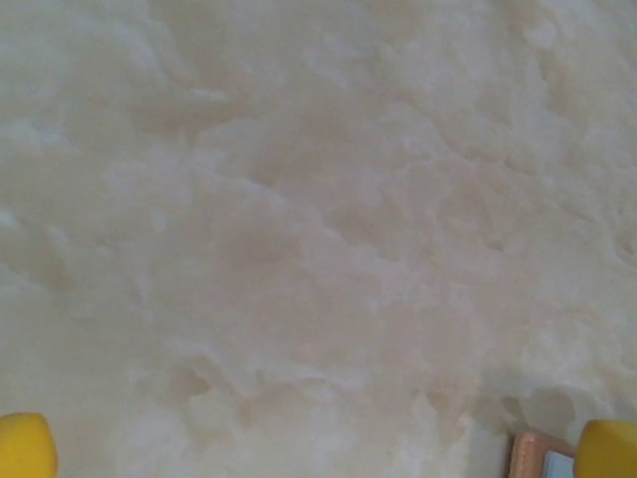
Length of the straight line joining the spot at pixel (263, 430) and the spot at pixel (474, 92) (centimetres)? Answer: Estimated: 18.6 cm.
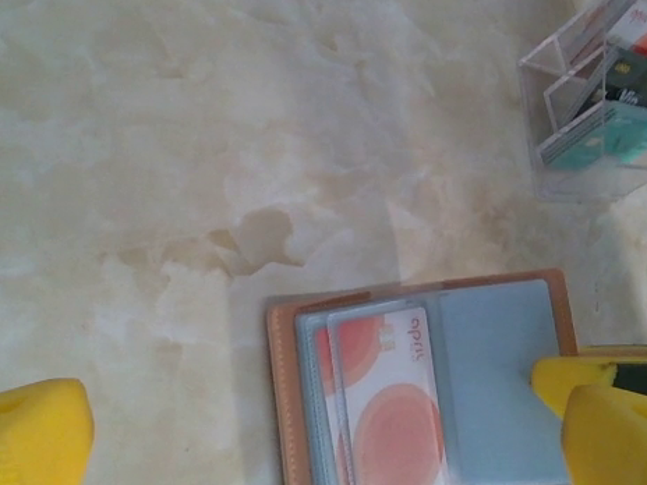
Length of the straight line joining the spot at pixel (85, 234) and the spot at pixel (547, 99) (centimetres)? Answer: Estimated: 29.0 cm.
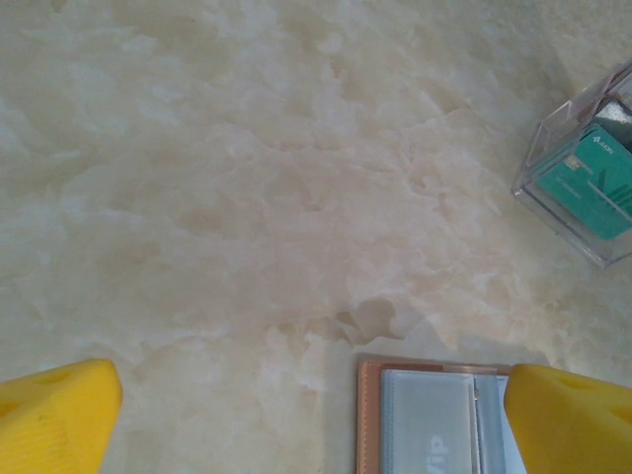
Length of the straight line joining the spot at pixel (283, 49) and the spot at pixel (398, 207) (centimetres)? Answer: Estimated: 13.7 cm.
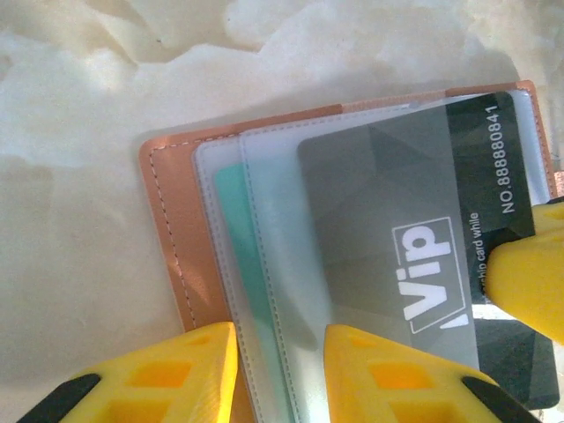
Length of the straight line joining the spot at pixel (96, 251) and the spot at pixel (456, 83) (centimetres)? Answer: Estimated: 13.6 cm.
